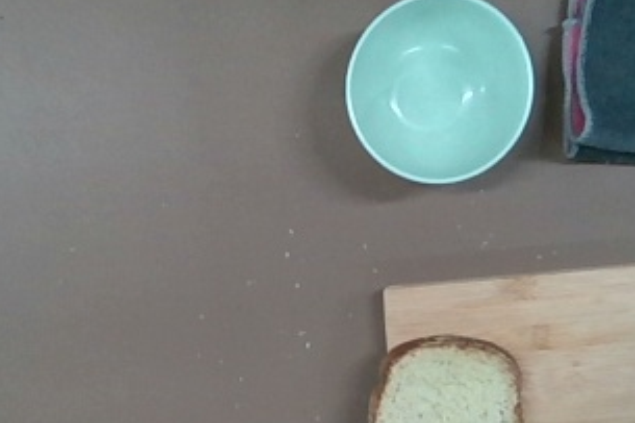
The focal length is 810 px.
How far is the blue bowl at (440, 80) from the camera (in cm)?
52.1
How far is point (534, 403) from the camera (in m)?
0.59
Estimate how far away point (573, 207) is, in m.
0.58
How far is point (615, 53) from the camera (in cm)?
53.9
